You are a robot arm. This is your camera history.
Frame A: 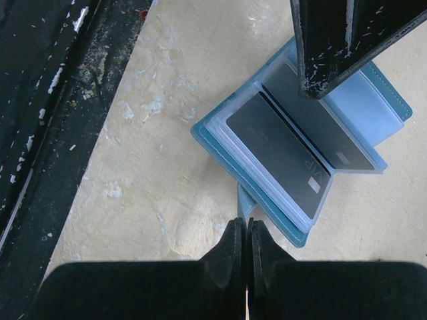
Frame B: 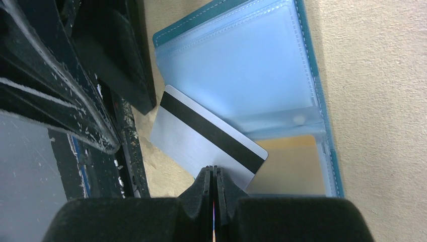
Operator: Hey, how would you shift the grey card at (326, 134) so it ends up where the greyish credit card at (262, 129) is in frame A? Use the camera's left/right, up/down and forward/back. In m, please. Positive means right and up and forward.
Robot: -0.044, +0.003, -0.004
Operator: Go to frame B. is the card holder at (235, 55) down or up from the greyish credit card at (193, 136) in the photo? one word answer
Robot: up
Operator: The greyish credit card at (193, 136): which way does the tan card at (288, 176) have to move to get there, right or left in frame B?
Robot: left
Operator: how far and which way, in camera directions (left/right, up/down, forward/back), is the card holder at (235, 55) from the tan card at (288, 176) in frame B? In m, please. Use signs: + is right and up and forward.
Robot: -0.033, +0.072, -0.004
